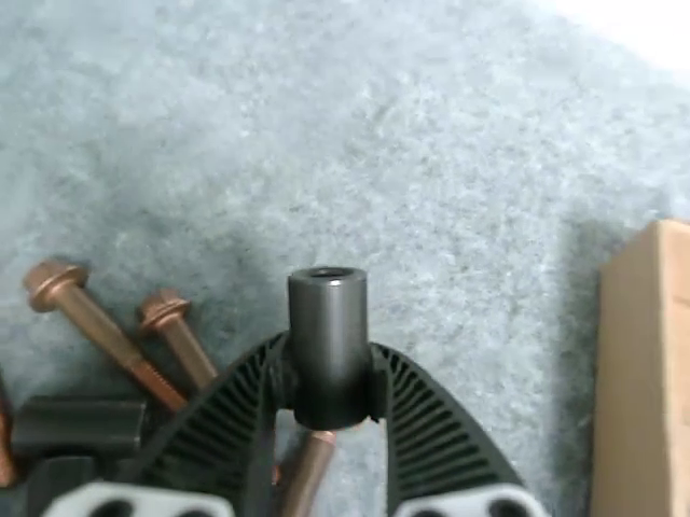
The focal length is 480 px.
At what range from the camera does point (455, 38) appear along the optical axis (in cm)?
30.4

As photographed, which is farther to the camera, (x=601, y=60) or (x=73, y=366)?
(x=601, y=60)

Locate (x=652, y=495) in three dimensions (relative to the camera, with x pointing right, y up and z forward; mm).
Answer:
(88, -71, 144)

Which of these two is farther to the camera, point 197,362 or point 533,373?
point 533,373

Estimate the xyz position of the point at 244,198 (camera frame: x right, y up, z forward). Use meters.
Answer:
(-0.048, 0.025, 0.204)

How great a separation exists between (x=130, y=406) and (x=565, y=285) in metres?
0.182

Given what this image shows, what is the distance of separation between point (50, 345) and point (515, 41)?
309 millimetres

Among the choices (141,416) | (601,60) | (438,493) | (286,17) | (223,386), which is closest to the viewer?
(438,493)

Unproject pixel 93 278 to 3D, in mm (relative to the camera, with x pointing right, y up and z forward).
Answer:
(-94, -7, 173)

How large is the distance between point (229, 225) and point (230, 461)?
126 mm

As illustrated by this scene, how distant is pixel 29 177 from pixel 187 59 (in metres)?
0.094

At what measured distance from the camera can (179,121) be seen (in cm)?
21.7

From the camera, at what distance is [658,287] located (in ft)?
0.600

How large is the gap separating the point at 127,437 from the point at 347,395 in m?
0.070

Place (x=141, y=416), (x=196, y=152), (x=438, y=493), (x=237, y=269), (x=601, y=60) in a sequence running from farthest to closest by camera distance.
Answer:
1. (x=601, y=60)
2. (x=196, y=152)
3. (x=237, y=269)
4. (x=141, y=416)
5. (x=438, y=493)

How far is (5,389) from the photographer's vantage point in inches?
5.87

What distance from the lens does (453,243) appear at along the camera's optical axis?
0.719 feet

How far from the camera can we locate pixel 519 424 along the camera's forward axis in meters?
0.182

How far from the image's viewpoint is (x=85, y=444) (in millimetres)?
136

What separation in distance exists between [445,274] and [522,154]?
97 millimetres

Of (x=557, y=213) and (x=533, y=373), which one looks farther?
(x=557, y=213)

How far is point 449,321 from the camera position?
19.8 cm

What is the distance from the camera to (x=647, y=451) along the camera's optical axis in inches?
6.06
